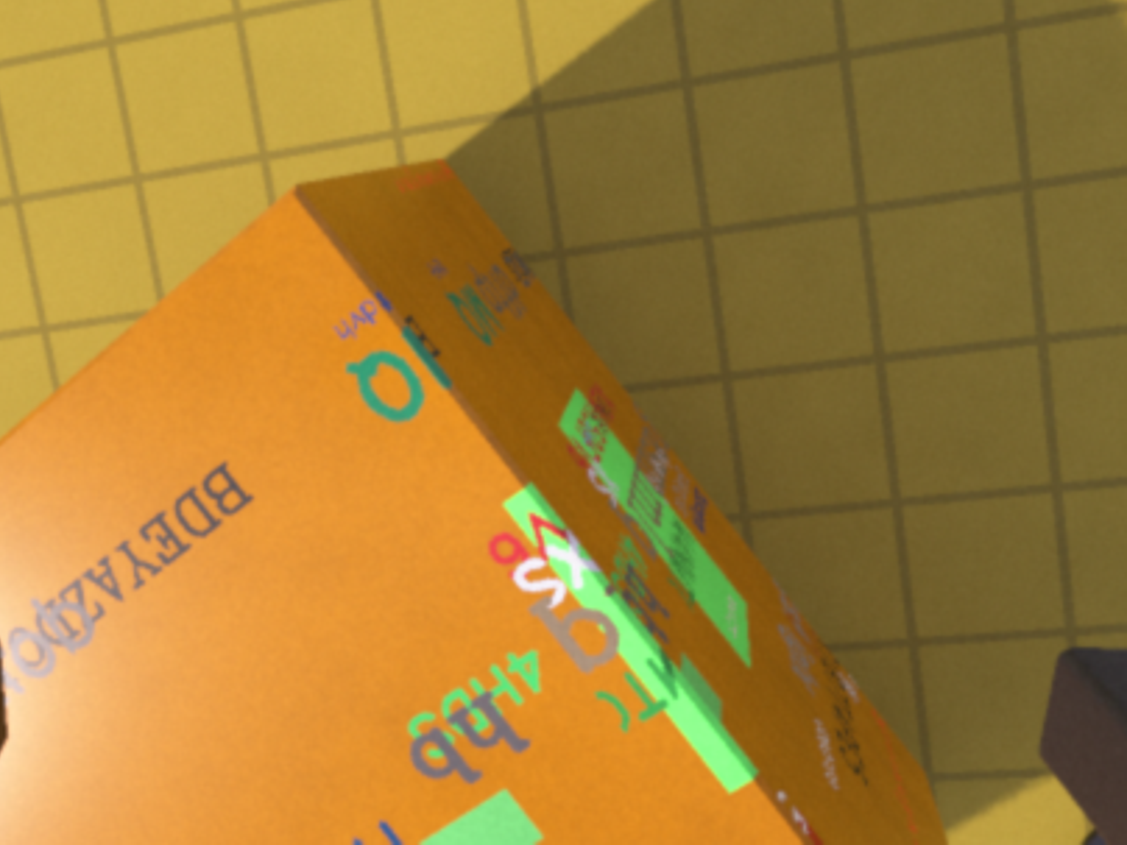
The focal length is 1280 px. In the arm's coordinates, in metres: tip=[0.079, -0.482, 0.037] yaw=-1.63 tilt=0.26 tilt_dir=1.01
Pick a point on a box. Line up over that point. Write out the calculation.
Box: at (341, 584)
Going straight down, the gripper lands at: (630, 363)
Error right in the image ≈ -0.027 m
Error up in the image ≈ -0.011 m
Image right, in the arm's axes = (cos(yaw), sin(yaw)) = (cos(-1.63), sin(-1.63)) = (-0.059, -0.998)
Image up, in the arm's axes = (-sin(yaw), cos(yaw)) = (0.998, -0.059)
Move = error right × image right + error up × image up = -0.027 × (-0.059, -0.998) + (-0.011) × (0.998, -0.059) = (-0.009, 0.028) m
Target = tip + move = (0.079, -0.482) + (-0.009, 0.028) = (0.070, -0.454) m
Distance to move = √((-0.009)² + 0.028²) = 0.029 m
Lined up before moving (within 0.02 m)? 0.029 ≥ 0.02, so no
